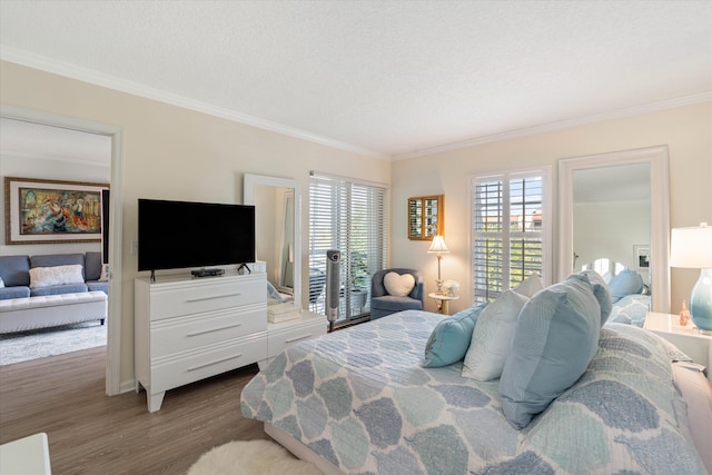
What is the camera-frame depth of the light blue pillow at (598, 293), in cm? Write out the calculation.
Opposite edges: (585, 269), (606, 322)
Actual span parallel to the image plane: about 27.8 cm
Apparent span = sqrt((606 - 585)^2 + (322 - 269)^2) = 57 px
Focal length: about 320 px
Distance = focal length * actual span / apparent span = 320 * 27.8 / 57 = 156.1 cm
